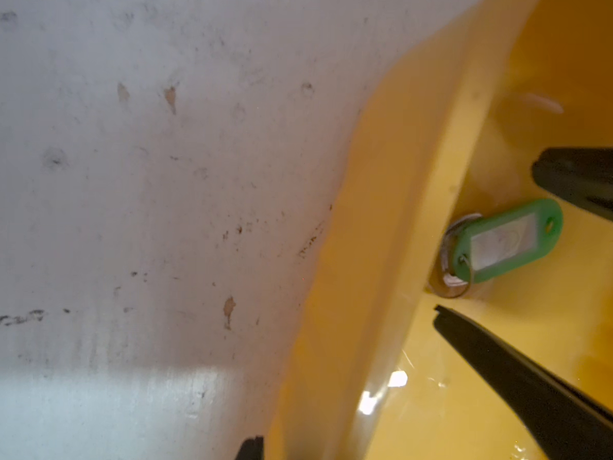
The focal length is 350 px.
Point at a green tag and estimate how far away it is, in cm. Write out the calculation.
Location: (505, 241)
Opposite edges: (449, 264), (562, 216)
Size in pixels = √((562 − 449)² + (264 − 216)²) = 123 px
Physical size ≈ 4.4 cm
Depth = focal length × physical size / size in pixels = 350 × 4.4 / 123 = 12.5 cm
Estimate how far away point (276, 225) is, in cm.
11.1
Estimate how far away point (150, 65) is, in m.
0.092
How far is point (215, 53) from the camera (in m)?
0.094
